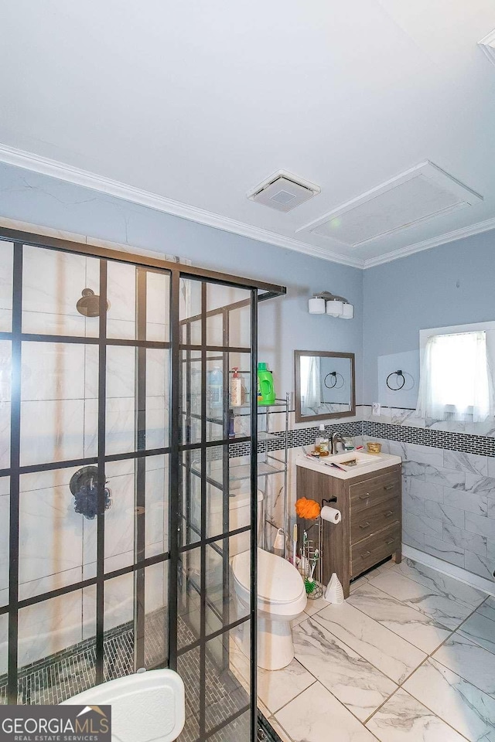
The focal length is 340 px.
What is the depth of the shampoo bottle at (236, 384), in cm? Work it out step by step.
Opposite edges: (236, 367), (236, 407)
Physical size parallel to the image plane ~ 17.9 cm
Size in the image = 407 - 367 = 40 px
Depth = focal length * physical size / size in the image = 340 * 17.9 / 40 = 152.1 cm
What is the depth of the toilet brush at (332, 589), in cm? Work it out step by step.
Opposite edges: (333, 572), (333, 604)
Physical size parallel to the image plane ~ 22.0 cm
Size in the image = 604 - 572 = 32 px
Depth = focal length * physical size / size in the image = 340 * 22.0 / 32 = 233.8 cm
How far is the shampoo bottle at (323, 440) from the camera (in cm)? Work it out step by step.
Opposite edges: (321, 423), (322, 456)
Physical size parallel to the image plane ~ 26.8 cm
Size in the image = sqrt((322 - 321)**2 + (456 - 423)**2) = 33 px
Depth = focal length * physical size / size in the image = 340 * 26.8 / 33 = 276.1 cm
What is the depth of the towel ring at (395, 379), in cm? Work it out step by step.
Opposite edges: (397, 369), (397, 391)
Physical size parallel to the image plane ~ 18.9 cm
Size in the image = 391 - 369 = 22 px
Depth = focal length * physical size / size in the image = 340 * 18.9 / 22 = 292.1 cm
